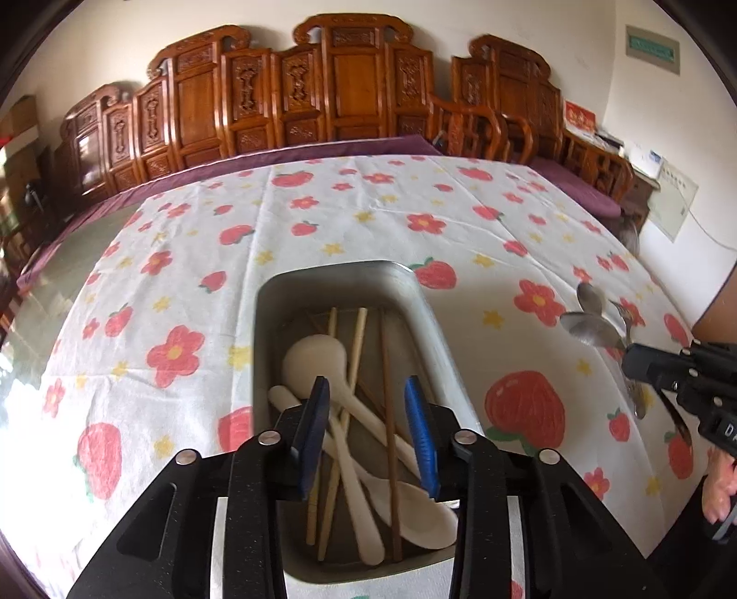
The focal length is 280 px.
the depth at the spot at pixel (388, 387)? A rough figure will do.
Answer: 21 centimetres
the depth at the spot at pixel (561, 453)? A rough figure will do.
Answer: 17 centimetres
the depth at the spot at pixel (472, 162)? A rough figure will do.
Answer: 58 centimetres
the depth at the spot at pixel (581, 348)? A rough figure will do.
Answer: 23 centimetres
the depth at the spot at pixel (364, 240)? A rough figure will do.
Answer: 34 centimetres
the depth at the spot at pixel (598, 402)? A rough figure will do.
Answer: 19 centimetres
